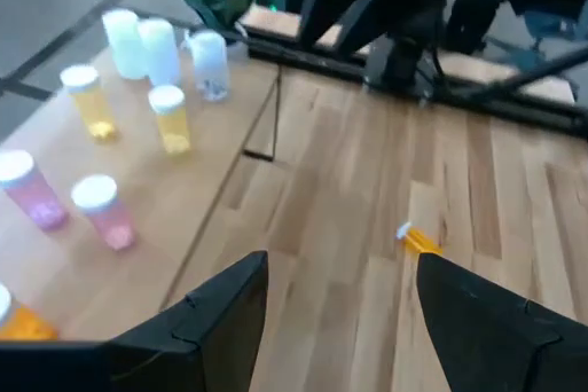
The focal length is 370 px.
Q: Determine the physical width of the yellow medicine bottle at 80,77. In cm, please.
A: 2.3
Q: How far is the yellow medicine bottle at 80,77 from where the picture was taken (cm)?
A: 29.7
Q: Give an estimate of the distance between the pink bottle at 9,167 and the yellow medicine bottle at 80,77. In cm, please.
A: 10.0
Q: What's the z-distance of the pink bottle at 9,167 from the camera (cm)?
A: 23.6
